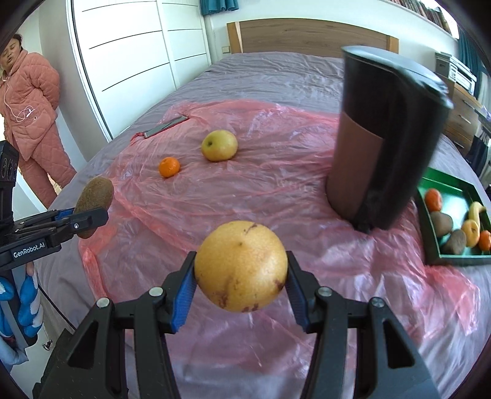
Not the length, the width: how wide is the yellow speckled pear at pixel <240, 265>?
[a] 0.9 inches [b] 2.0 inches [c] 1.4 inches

[b] 2.0 inches

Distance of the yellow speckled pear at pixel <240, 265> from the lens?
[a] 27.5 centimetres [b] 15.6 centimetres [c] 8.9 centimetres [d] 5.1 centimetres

[c] 8.9 centimetres

